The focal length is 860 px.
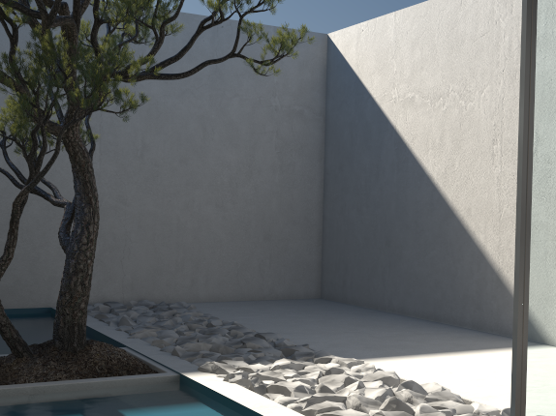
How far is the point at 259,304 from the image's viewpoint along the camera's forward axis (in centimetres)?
826

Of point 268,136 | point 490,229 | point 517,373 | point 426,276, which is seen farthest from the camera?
point 268,136

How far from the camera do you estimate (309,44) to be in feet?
29.0

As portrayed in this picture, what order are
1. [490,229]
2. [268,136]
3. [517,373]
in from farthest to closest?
1. [268,136]
2. [490,229]
3. [517,373]

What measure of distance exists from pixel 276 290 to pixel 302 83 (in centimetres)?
213

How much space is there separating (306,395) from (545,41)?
7.40 ft

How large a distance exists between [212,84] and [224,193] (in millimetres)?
1061

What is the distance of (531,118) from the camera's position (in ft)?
8.27

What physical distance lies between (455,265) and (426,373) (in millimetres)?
2240

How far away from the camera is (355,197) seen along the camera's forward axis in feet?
27.3

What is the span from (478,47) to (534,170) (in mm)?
4398

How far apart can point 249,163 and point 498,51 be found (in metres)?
2.95

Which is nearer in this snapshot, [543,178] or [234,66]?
[543,178]

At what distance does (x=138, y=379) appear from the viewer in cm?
465

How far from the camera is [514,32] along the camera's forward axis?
20.7ft

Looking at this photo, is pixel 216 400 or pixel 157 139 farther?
pixel 157 139

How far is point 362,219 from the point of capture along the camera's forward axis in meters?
8.21

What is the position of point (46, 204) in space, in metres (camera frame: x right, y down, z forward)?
(-2.01, -0.03, 7.72)

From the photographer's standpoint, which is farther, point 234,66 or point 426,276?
point 234,66

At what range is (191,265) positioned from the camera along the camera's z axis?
8.29m

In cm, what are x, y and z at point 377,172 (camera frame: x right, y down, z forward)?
(93, -33, 799)

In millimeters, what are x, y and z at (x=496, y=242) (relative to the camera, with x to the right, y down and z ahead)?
(1672, 263, 6445)

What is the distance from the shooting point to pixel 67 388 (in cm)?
449
